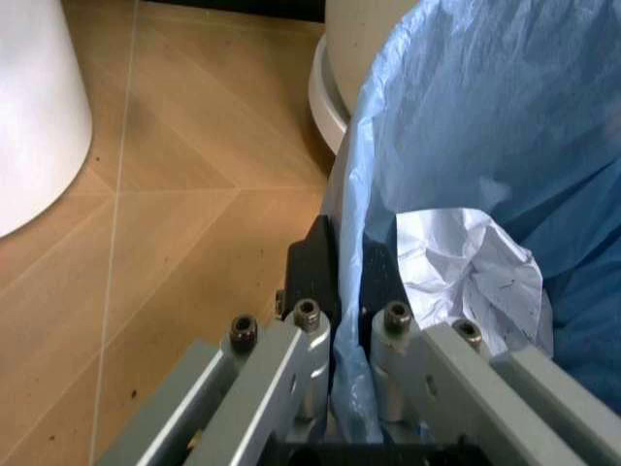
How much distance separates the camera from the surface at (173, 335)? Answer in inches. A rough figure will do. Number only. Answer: 17
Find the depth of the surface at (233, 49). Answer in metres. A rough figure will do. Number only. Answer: 0.73
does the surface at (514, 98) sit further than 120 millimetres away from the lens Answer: Yes.
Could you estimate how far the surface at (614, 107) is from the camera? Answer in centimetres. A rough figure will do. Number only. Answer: 15
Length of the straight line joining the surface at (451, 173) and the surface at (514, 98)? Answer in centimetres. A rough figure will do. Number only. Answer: 4
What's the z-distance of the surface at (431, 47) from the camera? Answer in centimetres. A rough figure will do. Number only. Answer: 14
